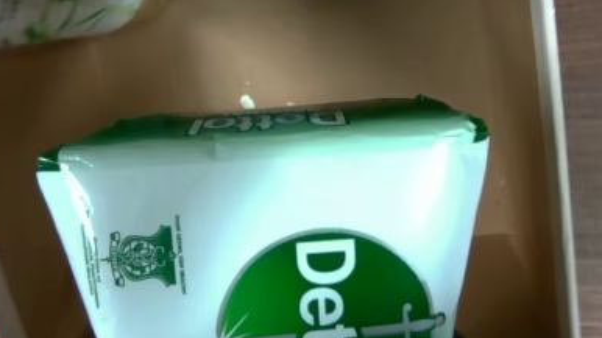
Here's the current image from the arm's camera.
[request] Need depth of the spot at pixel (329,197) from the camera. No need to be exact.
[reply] 63 millimeters.
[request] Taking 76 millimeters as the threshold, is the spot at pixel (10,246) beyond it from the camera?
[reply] Yes.
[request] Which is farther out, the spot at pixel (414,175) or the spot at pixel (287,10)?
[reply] The spot at pixel (287,10).
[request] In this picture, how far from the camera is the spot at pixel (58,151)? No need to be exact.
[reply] 63 millimeters.
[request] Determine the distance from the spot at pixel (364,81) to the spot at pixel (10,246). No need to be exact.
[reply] 154 millimeters.
